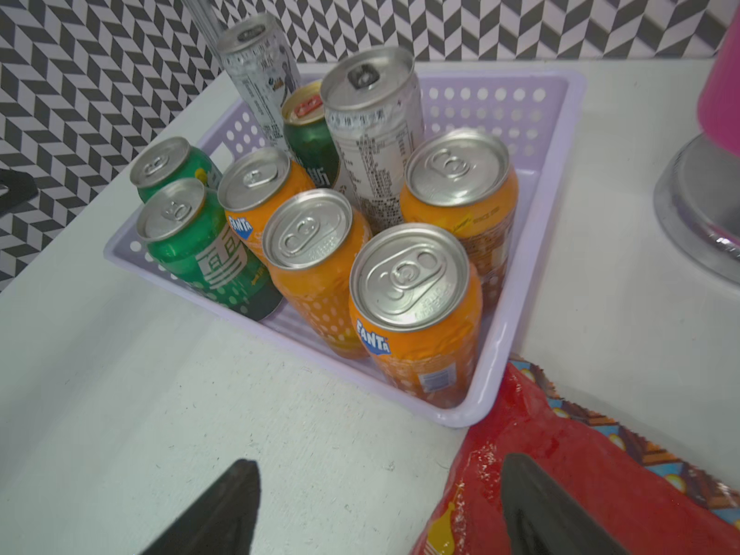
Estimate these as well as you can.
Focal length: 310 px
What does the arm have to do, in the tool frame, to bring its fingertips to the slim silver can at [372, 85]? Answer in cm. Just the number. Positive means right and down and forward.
[0.4, -10.5, 14.1]

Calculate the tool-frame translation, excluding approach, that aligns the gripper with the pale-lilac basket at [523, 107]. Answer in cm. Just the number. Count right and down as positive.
[13.0, -9.8]

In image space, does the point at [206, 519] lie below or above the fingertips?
Below

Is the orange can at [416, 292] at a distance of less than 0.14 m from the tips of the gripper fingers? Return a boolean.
True

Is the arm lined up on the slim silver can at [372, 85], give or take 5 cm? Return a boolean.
False

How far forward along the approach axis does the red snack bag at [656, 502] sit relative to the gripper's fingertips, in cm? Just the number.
2.6

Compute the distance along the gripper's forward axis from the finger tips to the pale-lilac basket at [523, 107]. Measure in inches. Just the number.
8.9

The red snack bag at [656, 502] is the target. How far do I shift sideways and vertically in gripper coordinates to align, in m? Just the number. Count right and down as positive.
[0.133, 0.058]

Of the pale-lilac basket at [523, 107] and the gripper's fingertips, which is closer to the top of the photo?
The pale-lilac basket at [523, 107]

